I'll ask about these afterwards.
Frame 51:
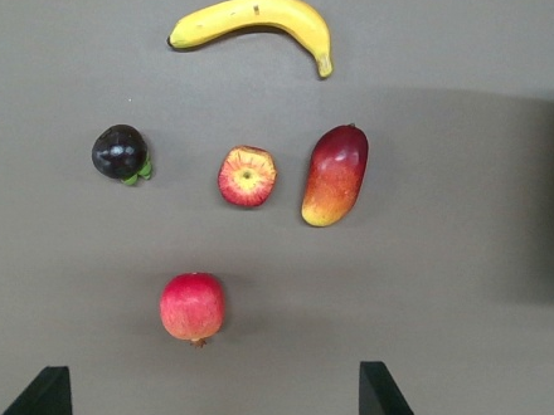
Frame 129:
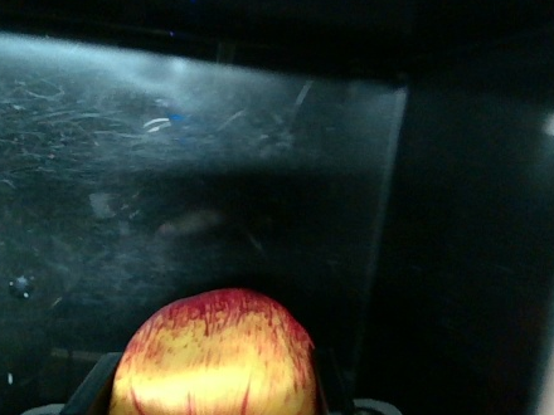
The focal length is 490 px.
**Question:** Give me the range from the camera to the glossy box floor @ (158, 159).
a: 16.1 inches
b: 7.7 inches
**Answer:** b

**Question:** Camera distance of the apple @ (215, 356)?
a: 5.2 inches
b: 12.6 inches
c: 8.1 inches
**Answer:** a

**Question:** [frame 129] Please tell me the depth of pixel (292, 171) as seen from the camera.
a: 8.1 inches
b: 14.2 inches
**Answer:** a

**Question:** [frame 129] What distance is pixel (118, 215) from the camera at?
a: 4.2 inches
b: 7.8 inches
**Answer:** b

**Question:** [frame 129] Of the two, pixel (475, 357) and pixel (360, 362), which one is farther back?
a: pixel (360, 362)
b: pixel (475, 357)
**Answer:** a

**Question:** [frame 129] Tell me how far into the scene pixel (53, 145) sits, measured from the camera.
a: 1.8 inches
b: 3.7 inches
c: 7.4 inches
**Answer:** c

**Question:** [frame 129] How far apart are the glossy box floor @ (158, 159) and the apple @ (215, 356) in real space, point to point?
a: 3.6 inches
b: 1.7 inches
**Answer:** a

